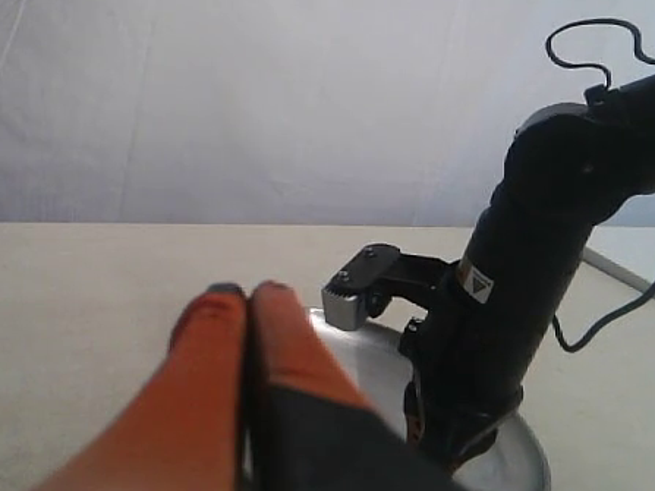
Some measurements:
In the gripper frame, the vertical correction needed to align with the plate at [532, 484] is 29.3 centimetres down.
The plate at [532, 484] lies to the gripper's right.
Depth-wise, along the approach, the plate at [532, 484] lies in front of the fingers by 25.5 centimetres.
